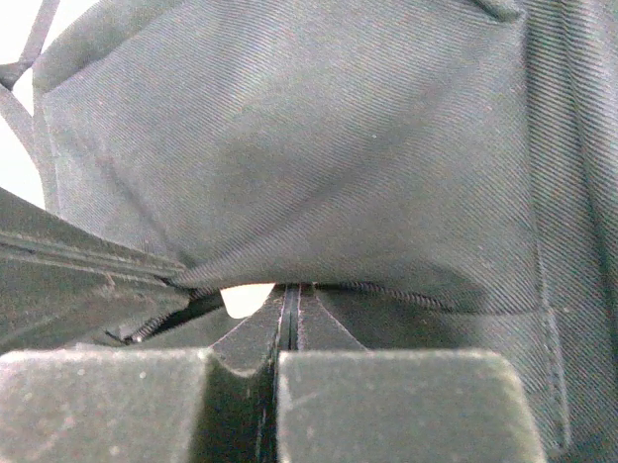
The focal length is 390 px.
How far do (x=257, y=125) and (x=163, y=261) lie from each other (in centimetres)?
5.8

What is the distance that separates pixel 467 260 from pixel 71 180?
0.622 feet

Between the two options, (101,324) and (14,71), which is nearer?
(101,324)

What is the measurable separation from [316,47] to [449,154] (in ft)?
0.197

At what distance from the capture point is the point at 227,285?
142 mm

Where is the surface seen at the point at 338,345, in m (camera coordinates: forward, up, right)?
(0.080, -0.024, 0.006)

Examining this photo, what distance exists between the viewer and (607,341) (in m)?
0.108

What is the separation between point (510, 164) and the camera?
11.4cm

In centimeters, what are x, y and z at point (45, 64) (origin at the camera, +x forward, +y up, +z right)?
(20.7, 8.9, -14.1)

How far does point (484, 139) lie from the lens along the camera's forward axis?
0.117 m

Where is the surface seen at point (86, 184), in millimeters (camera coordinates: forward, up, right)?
(189, 23, -109)

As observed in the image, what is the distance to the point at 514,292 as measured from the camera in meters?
0.112

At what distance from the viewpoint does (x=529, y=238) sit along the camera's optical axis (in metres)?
0.113

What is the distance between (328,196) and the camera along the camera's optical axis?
132 millimetres

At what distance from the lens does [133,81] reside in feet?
0.569

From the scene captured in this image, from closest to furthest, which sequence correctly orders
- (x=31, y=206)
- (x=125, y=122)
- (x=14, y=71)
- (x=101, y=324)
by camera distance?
(x=31, y=206)
(x=101, y=324)
(x=125, y=122)
(x=14, y=71)

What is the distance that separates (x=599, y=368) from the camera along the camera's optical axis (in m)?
0.108

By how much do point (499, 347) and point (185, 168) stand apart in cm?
12.6

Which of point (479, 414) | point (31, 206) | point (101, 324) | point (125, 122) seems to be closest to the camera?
point (479, 414)

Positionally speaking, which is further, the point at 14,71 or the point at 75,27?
the point at 14,71

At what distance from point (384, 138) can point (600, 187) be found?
0.062 meters

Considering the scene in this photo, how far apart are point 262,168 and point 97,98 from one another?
104 millimetres

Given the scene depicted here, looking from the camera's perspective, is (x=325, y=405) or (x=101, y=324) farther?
(x=101, y=324)
